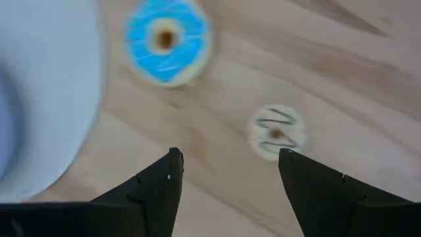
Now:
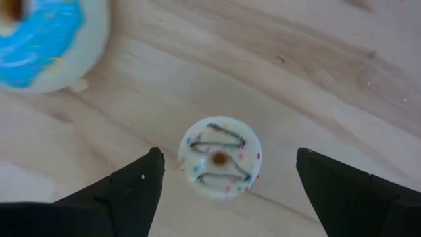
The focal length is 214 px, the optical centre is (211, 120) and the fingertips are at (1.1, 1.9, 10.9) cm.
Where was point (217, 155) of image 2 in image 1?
[273, 131]
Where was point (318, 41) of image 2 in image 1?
[348, 58]
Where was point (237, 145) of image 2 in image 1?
[288, 121]
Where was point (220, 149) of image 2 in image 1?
[276, 127]
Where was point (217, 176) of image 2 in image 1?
[273, 144]
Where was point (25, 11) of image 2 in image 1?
[173, 44]
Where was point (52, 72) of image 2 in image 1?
[182, 74]
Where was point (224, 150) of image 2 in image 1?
[278, 127]
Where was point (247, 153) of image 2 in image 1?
[295, 128]
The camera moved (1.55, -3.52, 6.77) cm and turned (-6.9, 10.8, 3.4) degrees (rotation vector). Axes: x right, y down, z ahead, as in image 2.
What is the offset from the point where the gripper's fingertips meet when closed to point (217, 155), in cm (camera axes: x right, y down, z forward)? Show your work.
Match in image 1: (273, 131)
Lens distortion: small
Corrected for the turn = (273, 131) rotated by (6.9, -10.8, -3.4) degrees = (231, 103)
Shift in y = 103 - 155 = -52 px
Pixels from centre = 103 - 120 = -17 px
Depth = (focal length * move down - pixels from centre * move ahead) / shift = (214 * (-3.52) - (-17) * 6.77) / (-52) = (-753.28 - (-115.09)) / (-52) = -638.19 / (-52) = 12.3 cm
Right of the camera = (x - centre x) * depth / focal length = (217 - 211) * 12.3 / 214 = 0.3 cm
Down from the camera = (y - centre y) * depth / focal length = (155 - 120) * 12.3 / 214 = 2.0 cm
Offset = (right, down, depth) - fingertips = (0.3, 2.0, 12.3) - (1.1, 1.9, 10.9) = (-0.8, 0.1, 1.4) cm
Between the fingers? maybe
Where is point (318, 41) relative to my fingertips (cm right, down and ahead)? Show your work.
Match in image 1: (348, 58)
Lens distortion: small
Corrected for the turn = (348, 58) rotated by (6.9, -10.8, -3.4) degrees = (297, 30)
Shift in x = 297 - 318 = -21 px
Pixels from centre = 297 - 211 = 86 px
Depth = (focal length * move right - pixels from centre * move ahead) / shift = (214 * 1.55 - 86 * 6.77) / (-21) = (331.7 - 582.22) / (-21) = -250.52 / (-21) = 11.9 cm
Right of the camera = (x - centre x) * depth / focal length = (318 - 211) * 11.9 / 214 = 6.0 cm
Down from the camera = (y - centre y) * depth / focal length = (41 - 120) * 11.9 / 214 = -4.4 cm
Offset = (right, down, depth) - fingertips = (6.0, -4.4, 11.9) - (1.1, 1.9, 10.9) = (4.9, -6.3, 1.0) cm
Between the fingers? no
